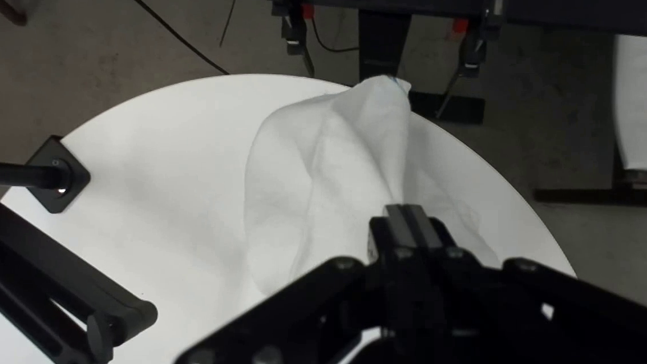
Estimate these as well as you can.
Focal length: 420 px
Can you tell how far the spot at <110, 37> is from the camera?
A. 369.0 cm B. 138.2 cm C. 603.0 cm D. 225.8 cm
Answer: B
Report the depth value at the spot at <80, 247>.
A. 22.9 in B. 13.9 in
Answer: A
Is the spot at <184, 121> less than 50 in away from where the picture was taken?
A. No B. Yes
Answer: B
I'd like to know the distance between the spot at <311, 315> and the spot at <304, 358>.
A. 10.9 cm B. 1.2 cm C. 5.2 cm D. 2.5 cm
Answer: B
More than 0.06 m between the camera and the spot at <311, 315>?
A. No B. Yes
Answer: B
